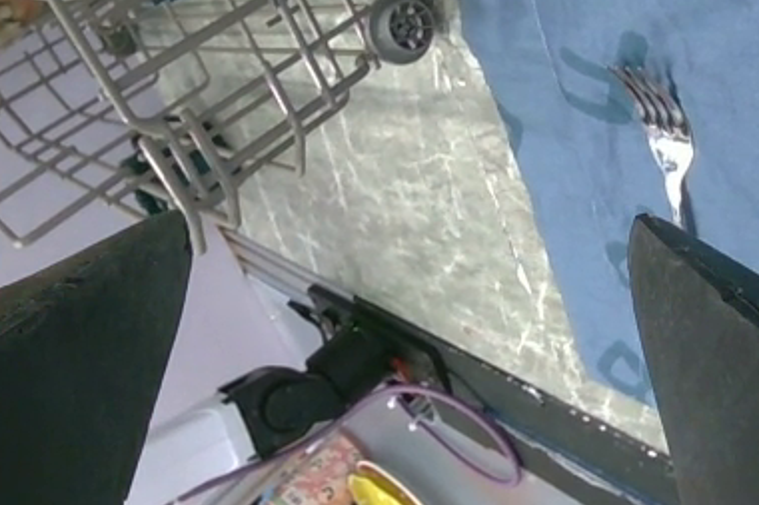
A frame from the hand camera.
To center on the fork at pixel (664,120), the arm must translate right.
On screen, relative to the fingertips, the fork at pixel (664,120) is higher.
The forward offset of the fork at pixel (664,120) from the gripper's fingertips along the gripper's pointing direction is 5.0 in.
